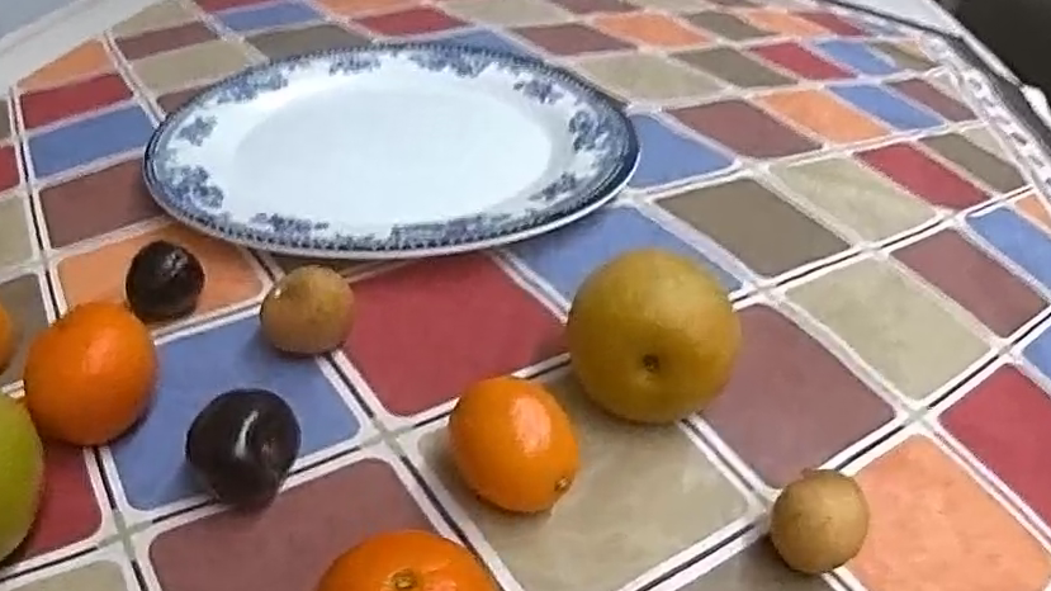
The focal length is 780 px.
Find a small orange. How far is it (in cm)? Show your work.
Pixel: (514, 441)
Endpoints: (450, 423), (577, 465)
Apparent size = √((577 - 450)² + (465 - 423)²) = 134 px
True size ≈ 3.2 cm
Distance from the camera = focal length · true size / apparent size = 780 · 3.2 / 134 = 18.6 cm
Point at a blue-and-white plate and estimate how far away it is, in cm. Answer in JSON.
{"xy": [387, 150], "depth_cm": 33.2}
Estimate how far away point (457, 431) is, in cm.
19.0
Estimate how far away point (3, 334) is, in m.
0.224
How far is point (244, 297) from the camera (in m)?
0.259
